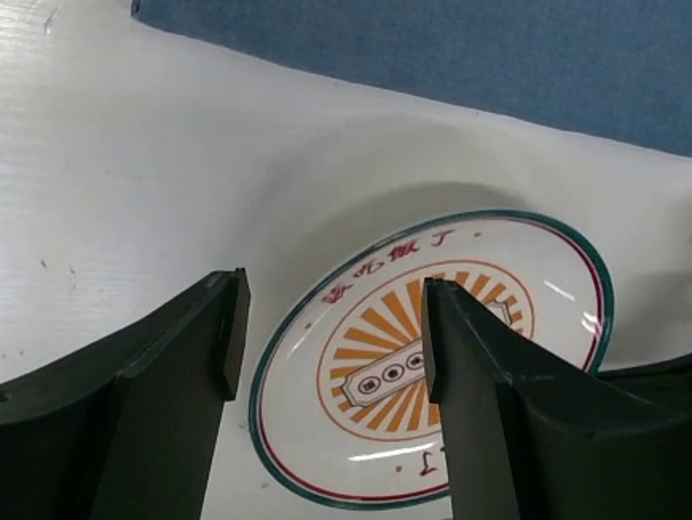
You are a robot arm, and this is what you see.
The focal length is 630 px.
[request] the camera and the spot at pixel column 550, row 51 less than 0.1 m apart?
A) No
B) Yes
[reply] A
[request] the camera and the spot at pixel column 566, row 45 less than 0.2 m apart?
A) No
B) Yes
[reply] A
[request] the camera and the spot at pixel column 255, row 176 less than 0.2 m apart?
A) Yes
B) No
[reply] B
[request] the camera and the spot at pixel column 168, row 27 less than 0.1 m apart?
A) No
B) Yes
[reply] A
[request] the camera and the spot at pixel column 118, row 372 less than 0.15 m apart?
A) No
B) Yes
[reply] B
[request] the camera and the spot at pixel column 58, row 302 less than 0.2 m apart?
A) Yes
B) No
[reply] B
[request] Has the spot at pixel column 292, row 437 got more than 0.2 m of space between it and the camera?
A) No
B) Yes
[reply] B
